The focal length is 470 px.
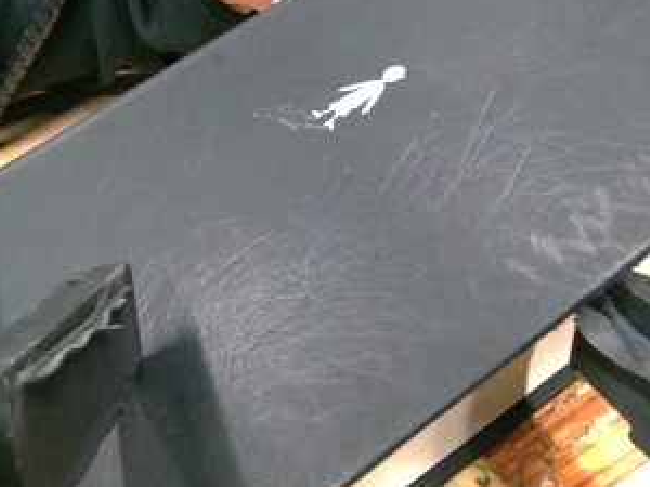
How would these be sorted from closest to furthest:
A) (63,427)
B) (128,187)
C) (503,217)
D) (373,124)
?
(63,427), (503,217), (373,124), (128,187)

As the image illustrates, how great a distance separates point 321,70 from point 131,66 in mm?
215

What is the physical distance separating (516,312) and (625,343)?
1.6 cm

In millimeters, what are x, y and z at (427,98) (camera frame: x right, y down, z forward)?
(28, -39, 129)

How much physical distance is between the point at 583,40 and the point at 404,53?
5.0 centimetres

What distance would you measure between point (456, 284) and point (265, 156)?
7.1cm

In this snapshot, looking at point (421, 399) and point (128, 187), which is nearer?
point (421, 399)

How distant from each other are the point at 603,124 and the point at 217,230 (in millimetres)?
91

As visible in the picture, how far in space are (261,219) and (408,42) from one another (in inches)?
3.24

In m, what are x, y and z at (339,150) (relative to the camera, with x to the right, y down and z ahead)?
(0.004, -0.025, 0.126)

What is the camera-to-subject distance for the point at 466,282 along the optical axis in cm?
8.8

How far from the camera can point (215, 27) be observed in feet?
0.903

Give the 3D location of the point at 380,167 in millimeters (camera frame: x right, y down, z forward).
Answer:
(13, -18, 115)

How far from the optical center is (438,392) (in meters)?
0.079

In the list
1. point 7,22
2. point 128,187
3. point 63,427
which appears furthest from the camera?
point 7,22

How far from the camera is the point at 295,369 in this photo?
88 millimetres

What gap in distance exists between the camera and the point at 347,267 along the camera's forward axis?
0.097 meters

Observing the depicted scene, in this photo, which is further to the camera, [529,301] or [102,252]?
[102,252]

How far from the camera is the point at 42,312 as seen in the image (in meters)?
0.072

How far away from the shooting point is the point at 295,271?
100mm

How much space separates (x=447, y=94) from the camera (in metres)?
0.127

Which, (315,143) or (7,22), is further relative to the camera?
(7,22)

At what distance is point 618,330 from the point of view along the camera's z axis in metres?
0.078
